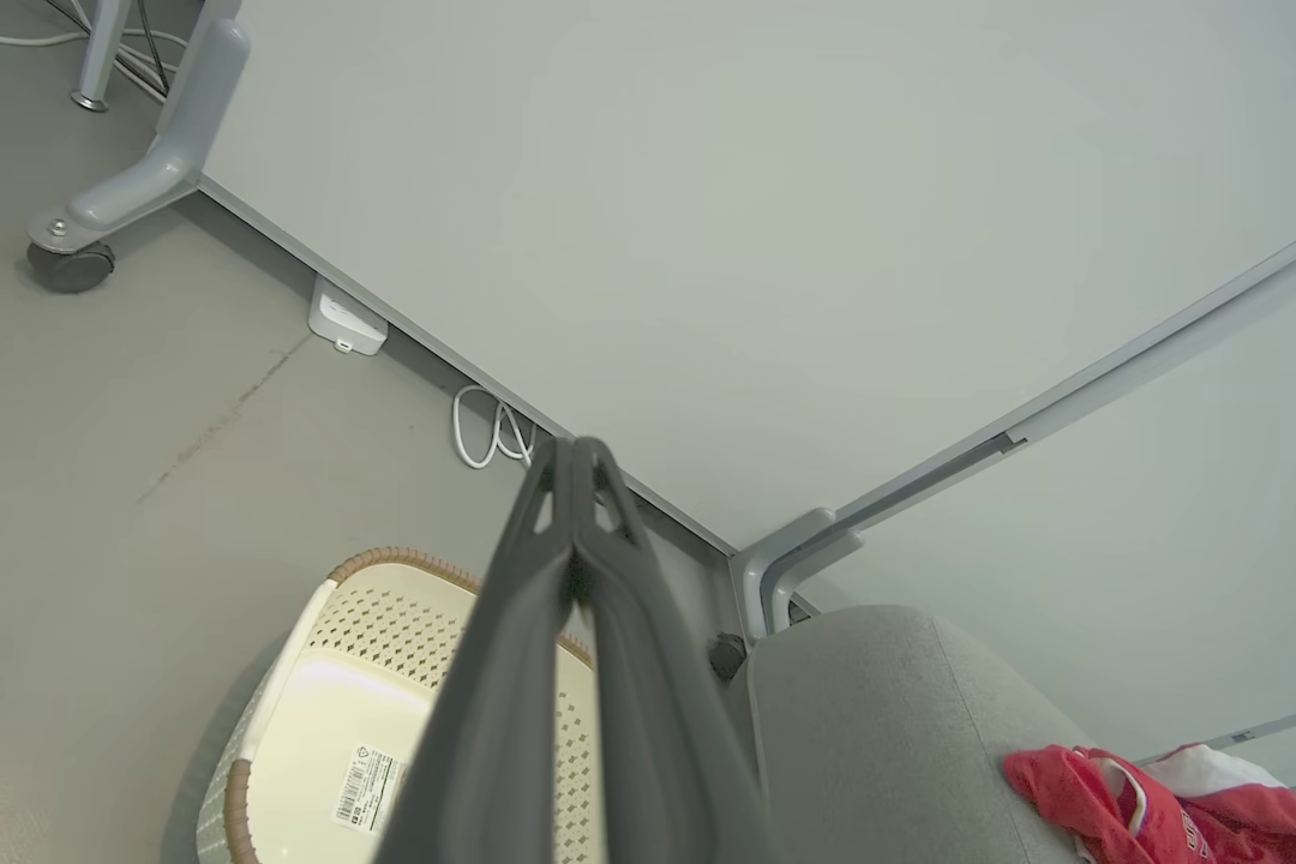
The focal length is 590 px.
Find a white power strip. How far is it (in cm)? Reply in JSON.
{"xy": [341, 319], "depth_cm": 72.7}
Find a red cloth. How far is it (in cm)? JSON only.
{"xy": [1199, 808], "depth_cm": 44.6}
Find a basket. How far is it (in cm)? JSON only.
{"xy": [304, 790], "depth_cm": 43.0}
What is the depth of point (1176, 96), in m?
0.518
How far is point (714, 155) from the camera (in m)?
0.589
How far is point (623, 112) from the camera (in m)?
0.572
